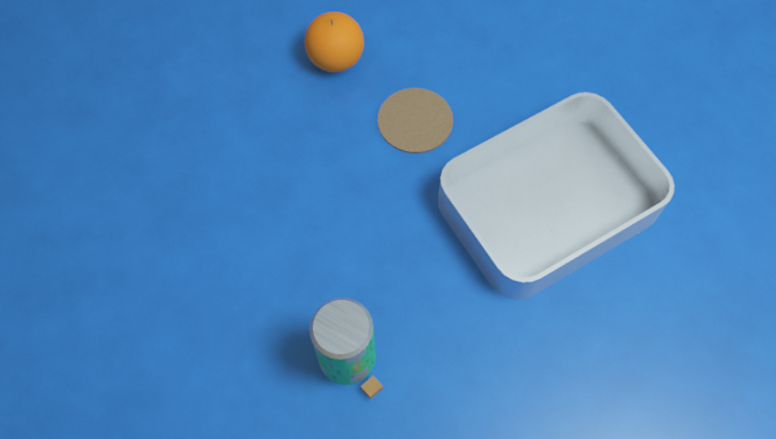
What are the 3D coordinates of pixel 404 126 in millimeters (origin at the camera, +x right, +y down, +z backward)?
(23, -125, -1036)

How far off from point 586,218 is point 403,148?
25.2cm

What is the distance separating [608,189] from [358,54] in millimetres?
377

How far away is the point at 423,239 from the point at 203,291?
10.94 inches

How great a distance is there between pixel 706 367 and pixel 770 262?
0.542ft

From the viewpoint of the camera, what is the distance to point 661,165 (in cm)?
94.3

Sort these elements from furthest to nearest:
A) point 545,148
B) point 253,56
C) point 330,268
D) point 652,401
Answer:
point 253,56 > point 545,148 > point 330,268 > point 652,401

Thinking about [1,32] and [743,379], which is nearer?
[743,379]

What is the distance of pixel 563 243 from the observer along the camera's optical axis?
0.963 metres

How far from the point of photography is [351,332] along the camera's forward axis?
79.3cm

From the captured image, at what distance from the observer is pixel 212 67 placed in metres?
1.085

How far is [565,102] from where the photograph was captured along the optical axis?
0.983 m

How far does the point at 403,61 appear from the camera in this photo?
3.566ft

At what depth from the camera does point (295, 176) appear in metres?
1.010

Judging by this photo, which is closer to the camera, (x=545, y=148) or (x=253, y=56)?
(x=545, y=148)

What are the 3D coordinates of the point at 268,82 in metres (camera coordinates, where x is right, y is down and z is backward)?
(-0.166, -0.190, -1.073)

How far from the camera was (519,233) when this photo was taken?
3.181 ft
